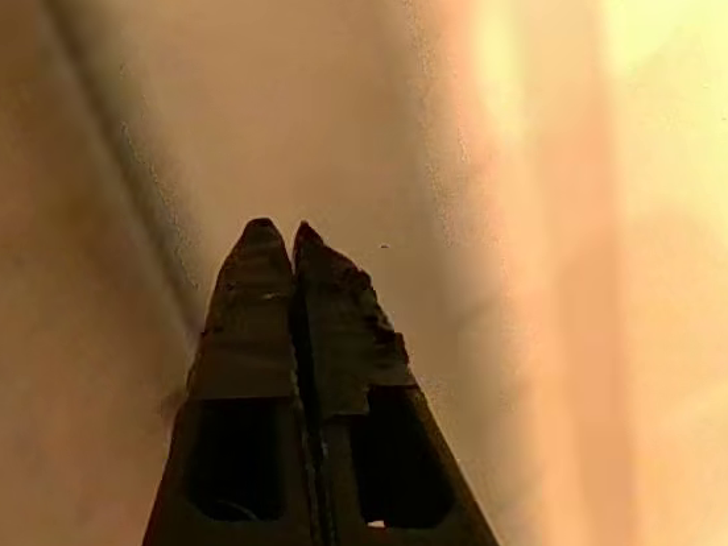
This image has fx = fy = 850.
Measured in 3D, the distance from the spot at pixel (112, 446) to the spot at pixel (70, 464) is 3.3 cm.
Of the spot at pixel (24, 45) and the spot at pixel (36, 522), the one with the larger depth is the spot at pixel (36, 522).
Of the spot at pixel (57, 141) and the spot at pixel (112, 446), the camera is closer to the spot at pixel (57, 141).
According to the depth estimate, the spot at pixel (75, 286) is 53.8 cm from the camera.
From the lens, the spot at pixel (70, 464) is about 58.0 cm away.
